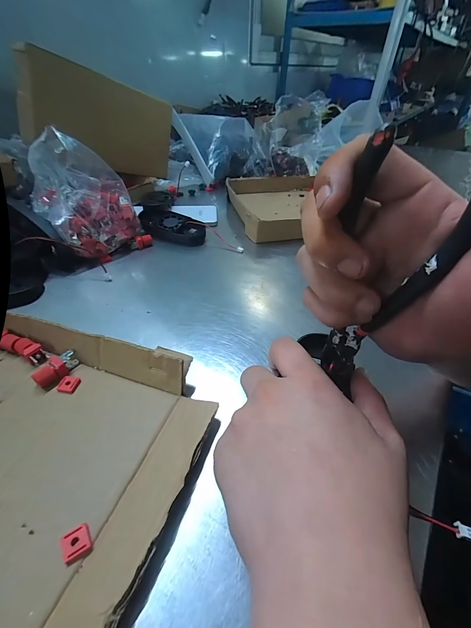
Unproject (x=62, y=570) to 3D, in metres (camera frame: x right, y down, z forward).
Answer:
(-0.088, 0.131, 0.145)

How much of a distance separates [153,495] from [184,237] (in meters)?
0.34

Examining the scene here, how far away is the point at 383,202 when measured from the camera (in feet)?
0.45

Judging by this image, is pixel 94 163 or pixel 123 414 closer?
pixel 123 414

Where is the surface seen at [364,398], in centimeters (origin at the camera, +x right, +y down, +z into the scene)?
(7.9, 5.2, 17.5)

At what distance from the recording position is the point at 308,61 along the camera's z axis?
1352 millimetres

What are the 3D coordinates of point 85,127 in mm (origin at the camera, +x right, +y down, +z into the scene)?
(-275, -341, 520)

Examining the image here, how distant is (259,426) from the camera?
5.51 inches

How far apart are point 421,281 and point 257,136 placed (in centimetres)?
67.8

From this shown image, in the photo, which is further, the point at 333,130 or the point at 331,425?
the point at 333,130

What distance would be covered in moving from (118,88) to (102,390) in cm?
55.7

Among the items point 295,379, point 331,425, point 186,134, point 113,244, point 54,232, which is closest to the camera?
point 331,425

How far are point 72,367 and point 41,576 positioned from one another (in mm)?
140

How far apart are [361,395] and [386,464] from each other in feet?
0.17

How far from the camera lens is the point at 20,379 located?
0.24 m

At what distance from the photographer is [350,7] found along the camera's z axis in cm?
100.4

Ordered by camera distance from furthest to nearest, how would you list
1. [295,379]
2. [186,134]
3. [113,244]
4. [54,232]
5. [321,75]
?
[321,75] → [186,134] → [113,244] → [54,232] → [295,379]

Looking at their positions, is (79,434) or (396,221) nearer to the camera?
(396,221)

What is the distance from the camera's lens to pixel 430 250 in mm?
135

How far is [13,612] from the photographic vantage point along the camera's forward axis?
0.13m

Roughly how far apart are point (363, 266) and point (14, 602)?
23.0cm

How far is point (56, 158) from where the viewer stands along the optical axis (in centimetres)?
34.7

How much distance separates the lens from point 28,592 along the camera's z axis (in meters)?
0.14
